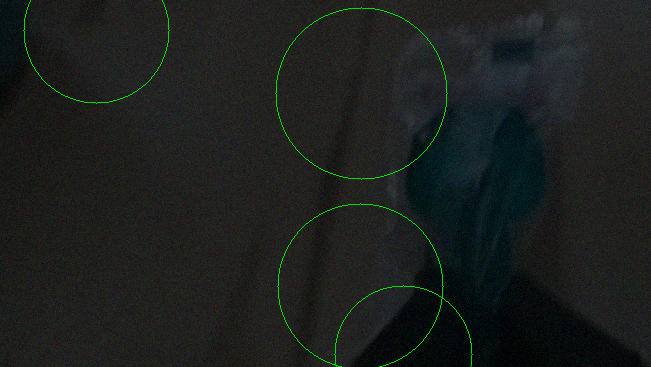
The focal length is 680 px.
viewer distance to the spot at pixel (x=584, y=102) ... 13.8 centimeters.
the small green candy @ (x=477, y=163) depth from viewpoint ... 11.0 centimeters.
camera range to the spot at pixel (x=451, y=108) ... 12.1 centimeters.
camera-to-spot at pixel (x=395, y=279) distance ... 12.1 centimeters.
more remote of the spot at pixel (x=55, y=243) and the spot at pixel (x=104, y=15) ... The spot at pixel (x=104, y=15).
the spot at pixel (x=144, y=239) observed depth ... 14.0 centimeters.
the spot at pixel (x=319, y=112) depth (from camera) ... 15.3 centimeters.
